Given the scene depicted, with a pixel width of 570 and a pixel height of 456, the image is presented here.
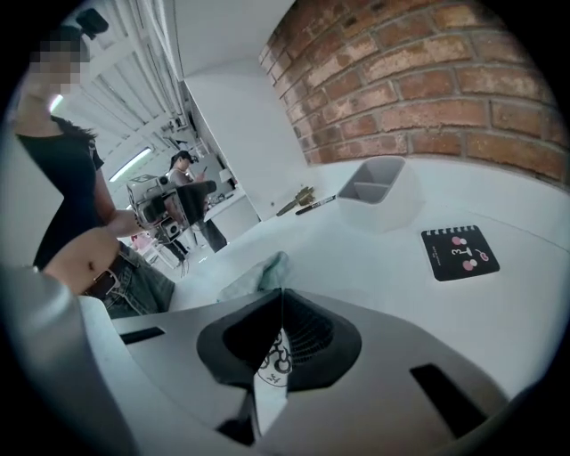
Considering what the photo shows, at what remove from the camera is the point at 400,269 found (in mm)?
131

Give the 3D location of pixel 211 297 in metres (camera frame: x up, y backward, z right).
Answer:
(-0.153, -0.245, -0.156)

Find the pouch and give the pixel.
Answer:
(259, 274)

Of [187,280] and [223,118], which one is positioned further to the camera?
[187,280]

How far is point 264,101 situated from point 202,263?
0.55m

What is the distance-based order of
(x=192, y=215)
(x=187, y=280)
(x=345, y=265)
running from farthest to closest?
(x=187, y=280)
(x=192, y=215)
(x=345, y=265)

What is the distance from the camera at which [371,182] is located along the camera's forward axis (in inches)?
9.95

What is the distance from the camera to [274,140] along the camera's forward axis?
377 millimetres

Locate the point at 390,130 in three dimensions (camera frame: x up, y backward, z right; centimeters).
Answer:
(22.0, -22.4, 24.5)

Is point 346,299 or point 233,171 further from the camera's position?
point 233,171

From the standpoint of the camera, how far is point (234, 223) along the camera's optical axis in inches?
50.10

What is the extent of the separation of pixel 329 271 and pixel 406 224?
14.4 centimetres

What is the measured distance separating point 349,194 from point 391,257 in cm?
13.6

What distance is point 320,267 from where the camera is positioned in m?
0.20

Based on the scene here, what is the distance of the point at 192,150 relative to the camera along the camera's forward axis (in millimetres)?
2268

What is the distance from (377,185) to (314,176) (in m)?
0.26

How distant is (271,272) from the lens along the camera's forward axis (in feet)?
0.73

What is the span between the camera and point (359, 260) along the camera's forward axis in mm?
175
